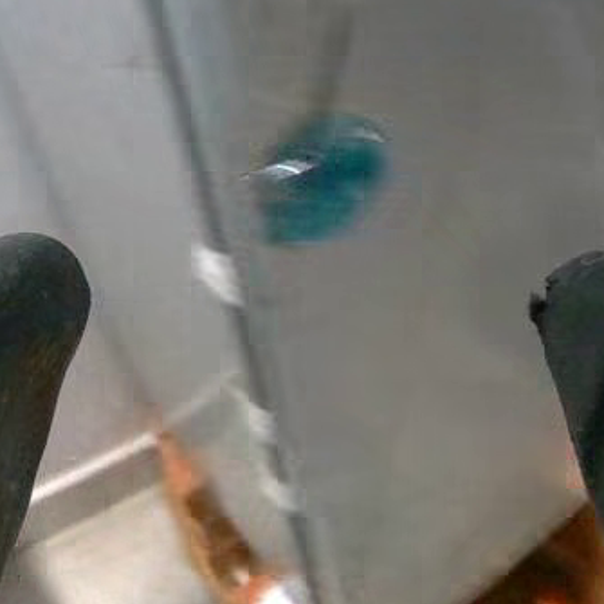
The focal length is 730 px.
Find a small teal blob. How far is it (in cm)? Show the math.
Pixel: (321, 157)
Opposite edges: (264, 234), (373, 124)
Span in the image = √((373 − 264)² + (234 − 124)²) = 155 px
Real span ≈ 7.5 cm
Distance = focal length × real span / span in the image = 730 × 7.5 / 155 = 35.3 cm
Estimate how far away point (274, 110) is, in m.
0.325
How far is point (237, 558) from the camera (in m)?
0.904
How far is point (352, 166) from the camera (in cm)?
35.9
